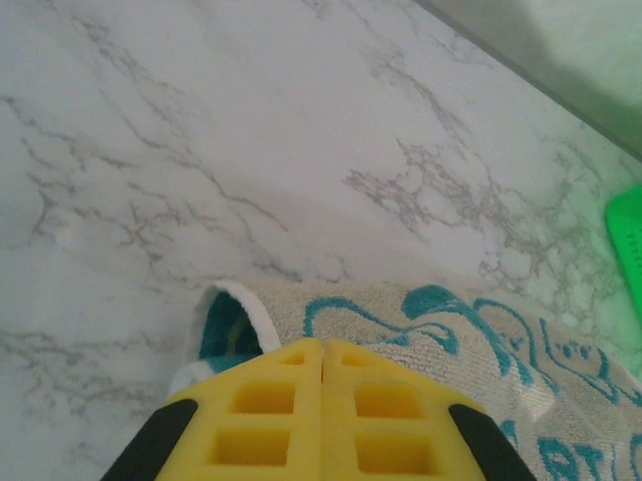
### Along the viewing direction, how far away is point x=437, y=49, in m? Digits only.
0.301

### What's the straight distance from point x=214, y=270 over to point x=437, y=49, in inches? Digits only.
9.7

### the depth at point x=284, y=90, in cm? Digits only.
21.2

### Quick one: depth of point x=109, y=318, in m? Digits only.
0.145

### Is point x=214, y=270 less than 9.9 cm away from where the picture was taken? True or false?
False

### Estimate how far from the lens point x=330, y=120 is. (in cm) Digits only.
22.5

